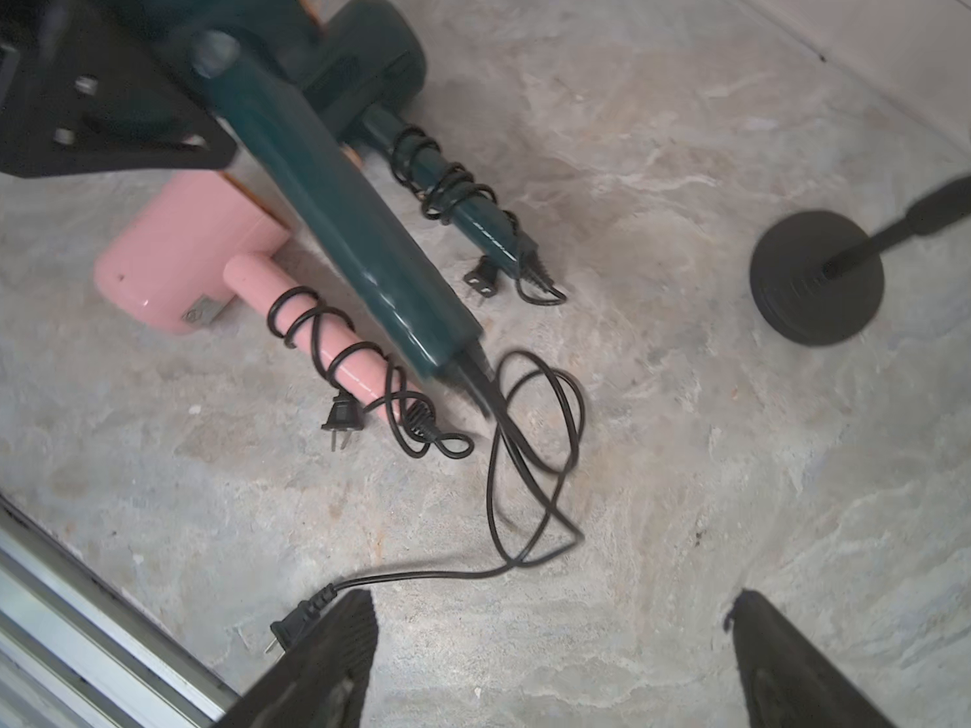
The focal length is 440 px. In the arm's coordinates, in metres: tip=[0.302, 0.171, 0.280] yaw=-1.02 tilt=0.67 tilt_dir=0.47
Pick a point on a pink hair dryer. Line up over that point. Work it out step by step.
Pink hair dryer: at (196, 246)
Where the gripper would land: (531, 496)
Error right in the image ≈ -0.239 m
Error up in the image ≈ 0.161 m
Image right, in the arm's axes = (cos(yaw), sin(yaw)) = (cos(-1.02), sin(-1.02)) = (0.523, -0.852)
Image up, in the arm's axes = (-sin(yaw), cos(yaw)) = (0.852, 0.523)
Move = error right × image right + error up × image up = -0.239 × (0.523, -0.852) + 0.161 × (0.852, 0.523) = (0.012, 0.288) m
Target = tip + move = (0.302, 0.171) + (0.012, 0.288) = (0.314, 0.459) m
Length of the move = √(0.012² + 0.288²) = 0.288 m
Lined up to begin with (within 0.02 m)? 0.288 ≥ 0.02, so no
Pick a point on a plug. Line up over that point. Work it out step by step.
Plug: at (283, 631)
Where the gripper would land: (531, 496)
Error right in the image ≈ -0.180 m
Error up in the image ≈ -0.091 m
Image right, in the arm's axes = (cos(yaw), sin(yaw)) = (cos(-1.02), sin(-1.02)) = (0.523, -0.852)
Image up, in the arm's axes = (-sin(yaw), cos(yaw)) = (0.852, 0.523)
Move = error right × image right + error up × image up = -0.180 × (0.523, -0.852) + (-0.091) × (0.852, 0.523) = (-0.172, 0.106) m
Target = tip + move = (0.302, 0.171) + (-0.172, 0.106) = (0.130, 0.277) m
Length of the move = √((-0.172)² + 0.106²) = 0.202 m
Lined up to begin with (within 0.02 m)? 0.202 ≥ 0.02, so no
